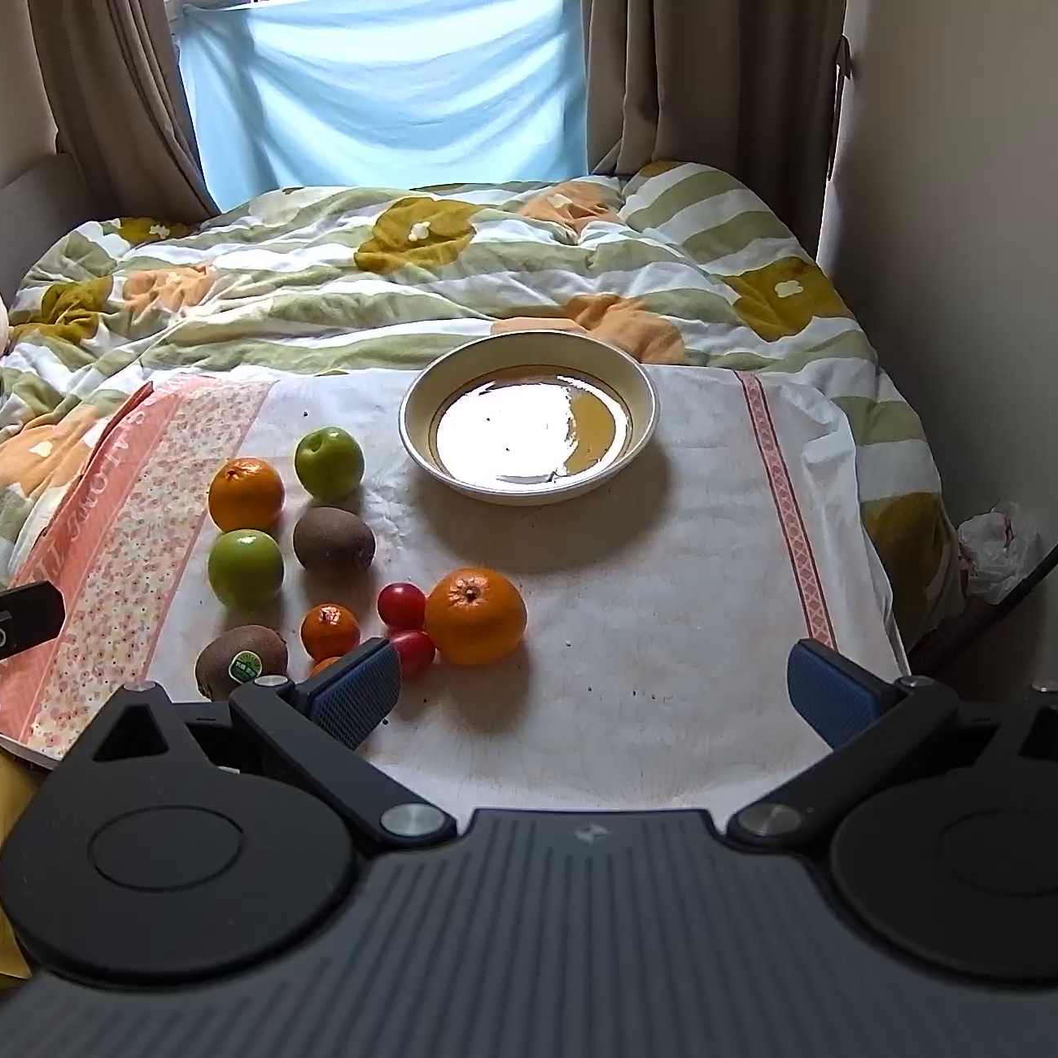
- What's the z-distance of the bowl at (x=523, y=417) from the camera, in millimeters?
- Maybe 487 millimeters.
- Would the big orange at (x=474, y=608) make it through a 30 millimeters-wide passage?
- No
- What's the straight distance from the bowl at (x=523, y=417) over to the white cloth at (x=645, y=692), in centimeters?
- I get 25 centimeters.
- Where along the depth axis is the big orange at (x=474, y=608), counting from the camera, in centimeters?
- The big orange at (x=474, y=608) sits about 33 centimeters away.
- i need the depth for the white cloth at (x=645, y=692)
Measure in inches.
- I'd estimate 13 inches.
